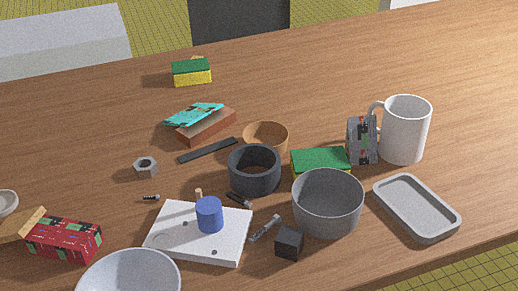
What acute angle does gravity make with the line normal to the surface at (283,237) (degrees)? approx. 0°
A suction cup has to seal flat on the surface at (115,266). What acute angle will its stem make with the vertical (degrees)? approx. 54°
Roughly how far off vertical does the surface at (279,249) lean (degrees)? approx. 0°
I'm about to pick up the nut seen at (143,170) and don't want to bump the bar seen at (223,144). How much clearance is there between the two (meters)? approx. 0.042 m
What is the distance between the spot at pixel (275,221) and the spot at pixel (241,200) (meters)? approx. 0.073 m
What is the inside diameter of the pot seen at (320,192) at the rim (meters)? approx. 0.109 m
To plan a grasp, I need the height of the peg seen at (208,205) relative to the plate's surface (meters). approx. 0.042 m
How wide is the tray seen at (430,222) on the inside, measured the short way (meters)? approx. 0.070 m
